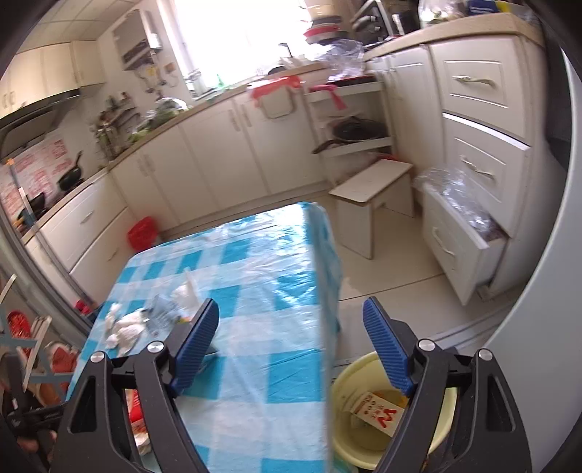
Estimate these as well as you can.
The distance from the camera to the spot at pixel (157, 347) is 2.7 inches.
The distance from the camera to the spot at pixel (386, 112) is 33.2 inches.
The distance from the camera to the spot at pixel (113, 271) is 46.3 inches.
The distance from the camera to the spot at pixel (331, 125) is 39.8 inches.
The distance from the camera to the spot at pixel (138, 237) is 52.0 inches.
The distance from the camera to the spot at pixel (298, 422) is 5.8 inches.
